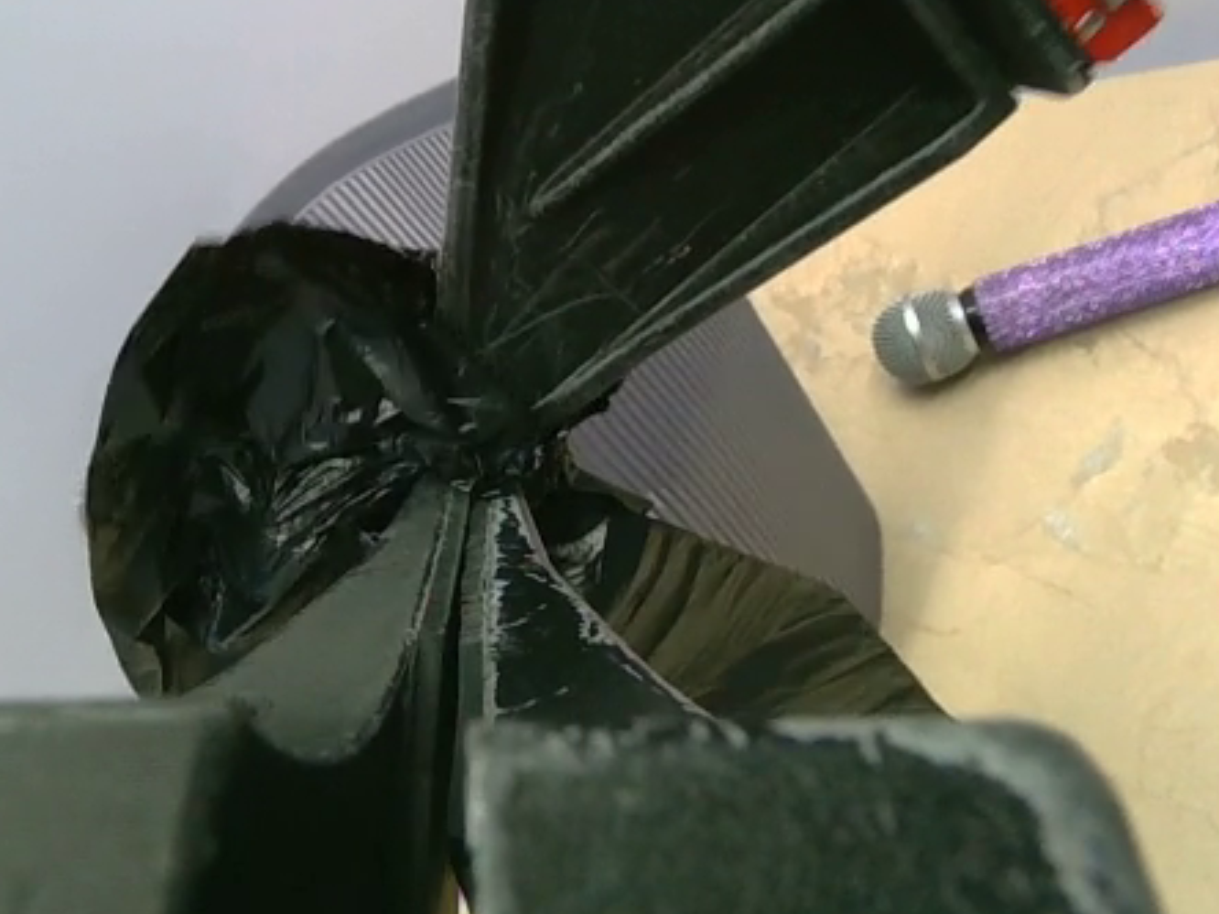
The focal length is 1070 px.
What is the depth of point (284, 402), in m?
0.141
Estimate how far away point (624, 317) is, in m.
0.137
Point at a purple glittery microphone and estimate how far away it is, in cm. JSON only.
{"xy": [932, 338], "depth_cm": 56.9}
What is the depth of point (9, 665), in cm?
46.0
